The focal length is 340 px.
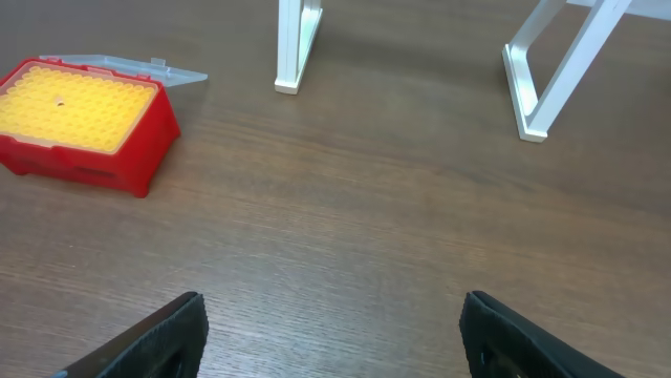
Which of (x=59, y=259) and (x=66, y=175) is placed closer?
(x=59, y=259)

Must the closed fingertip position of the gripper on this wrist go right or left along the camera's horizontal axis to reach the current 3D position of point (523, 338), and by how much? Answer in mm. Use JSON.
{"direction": "right", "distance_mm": 39}

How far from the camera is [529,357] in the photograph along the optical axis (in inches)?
2.63

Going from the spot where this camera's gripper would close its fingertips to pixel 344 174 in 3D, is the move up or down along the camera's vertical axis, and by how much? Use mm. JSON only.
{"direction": "up", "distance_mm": 51}

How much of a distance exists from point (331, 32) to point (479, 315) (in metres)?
0.453

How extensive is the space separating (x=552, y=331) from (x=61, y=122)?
1.399ft

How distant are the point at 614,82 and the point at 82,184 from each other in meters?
0.649

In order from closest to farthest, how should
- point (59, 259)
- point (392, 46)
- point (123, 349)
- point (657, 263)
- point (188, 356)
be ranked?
point (123, 349)
point (188, 356)
point (59, 259)
point (657, 263)
point (392, 46)

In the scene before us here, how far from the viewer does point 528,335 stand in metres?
0.070

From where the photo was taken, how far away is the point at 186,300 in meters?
0.087

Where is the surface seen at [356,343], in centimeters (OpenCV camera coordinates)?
(1.8, 11.4, 25.6)

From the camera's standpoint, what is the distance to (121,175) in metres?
0.277

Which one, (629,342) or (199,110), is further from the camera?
(199,110)

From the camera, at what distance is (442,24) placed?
50.3 cm

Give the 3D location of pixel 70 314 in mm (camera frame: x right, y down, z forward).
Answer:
(-191, 90, 247)

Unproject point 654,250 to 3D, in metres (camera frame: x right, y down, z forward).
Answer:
(0.308, 0.057, 0.327)

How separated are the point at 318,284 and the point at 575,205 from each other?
27.5 cm

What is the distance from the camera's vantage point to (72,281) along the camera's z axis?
10.20 inches

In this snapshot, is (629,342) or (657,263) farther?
(657,263)

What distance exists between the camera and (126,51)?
402mm

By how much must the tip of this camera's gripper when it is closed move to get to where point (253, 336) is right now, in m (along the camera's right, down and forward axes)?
(-0.060, 0.073, 0.155)

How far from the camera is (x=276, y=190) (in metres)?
0.321

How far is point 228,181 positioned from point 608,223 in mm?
376

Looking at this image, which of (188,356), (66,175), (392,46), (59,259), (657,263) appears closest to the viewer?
(188,356)

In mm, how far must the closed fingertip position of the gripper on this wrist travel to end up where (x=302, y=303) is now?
181

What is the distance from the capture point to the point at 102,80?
0.973ft

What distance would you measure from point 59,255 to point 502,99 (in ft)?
1.590
